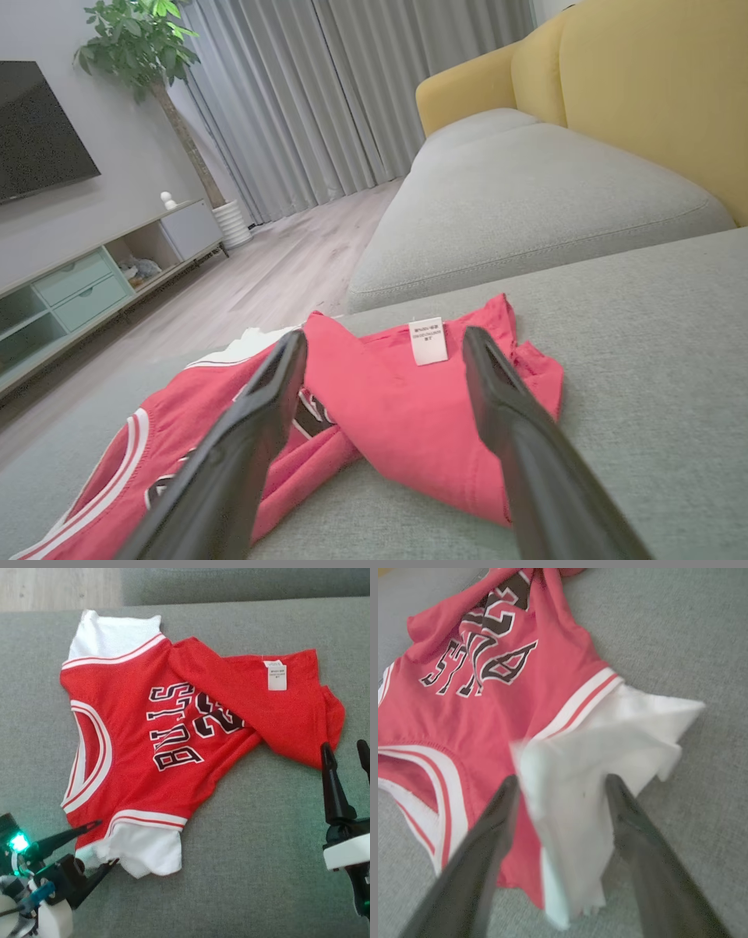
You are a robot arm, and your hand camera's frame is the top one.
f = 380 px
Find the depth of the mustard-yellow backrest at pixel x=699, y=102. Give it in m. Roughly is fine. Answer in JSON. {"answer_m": 0.5}
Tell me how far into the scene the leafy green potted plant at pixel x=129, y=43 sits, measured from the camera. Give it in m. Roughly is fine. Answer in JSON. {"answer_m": 2.8}
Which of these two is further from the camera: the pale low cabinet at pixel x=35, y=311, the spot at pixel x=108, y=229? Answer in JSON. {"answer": "spot at pixel x=108, y=229"}
